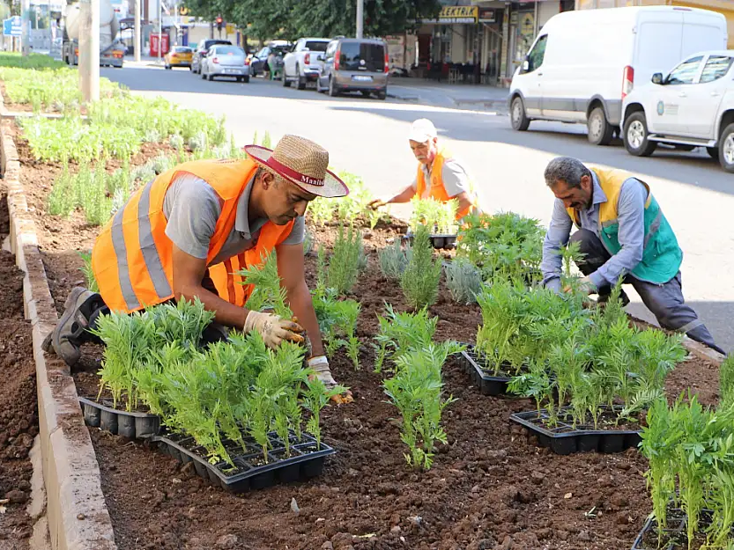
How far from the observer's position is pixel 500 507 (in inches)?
128

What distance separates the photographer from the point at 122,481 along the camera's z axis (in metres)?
3.50

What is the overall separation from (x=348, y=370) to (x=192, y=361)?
1.44 meters

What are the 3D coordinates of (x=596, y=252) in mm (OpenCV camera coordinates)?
(1362, -136, 5984)

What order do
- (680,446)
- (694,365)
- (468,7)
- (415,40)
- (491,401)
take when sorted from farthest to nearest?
(415,40)
(468,7)
(694,365)
(491,401)
(680,446)

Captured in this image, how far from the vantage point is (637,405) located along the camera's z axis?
368 centimetres

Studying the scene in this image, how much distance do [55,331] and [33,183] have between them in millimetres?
5516

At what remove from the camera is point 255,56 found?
48.2 metres

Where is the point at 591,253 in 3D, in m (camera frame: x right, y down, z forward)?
(1.34, -0.13, 5.98)

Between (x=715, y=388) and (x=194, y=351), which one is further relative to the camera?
(x=715, y=388)

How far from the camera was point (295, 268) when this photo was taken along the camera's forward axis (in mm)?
4298

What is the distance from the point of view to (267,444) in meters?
3.38

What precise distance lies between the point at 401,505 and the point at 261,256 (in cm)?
141

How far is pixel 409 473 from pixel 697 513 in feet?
3.57

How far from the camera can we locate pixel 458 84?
148ft

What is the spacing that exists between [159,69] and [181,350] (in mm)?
54352

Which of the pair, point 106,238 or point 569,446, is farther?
point 106,238

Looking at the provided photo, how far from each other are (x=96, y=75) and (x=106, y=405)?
46.3 ft

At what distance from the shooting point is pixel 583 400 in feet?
12.3

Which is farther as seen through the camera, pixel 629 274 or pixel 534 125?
pixel 534 125

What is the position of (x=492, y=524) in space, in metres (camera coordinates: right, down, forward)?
(0.39, 0.78, 3.14)

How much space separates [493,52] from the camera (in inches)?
1807

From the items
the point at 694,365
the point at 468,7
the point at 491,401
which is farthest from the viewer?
the point at 468,7
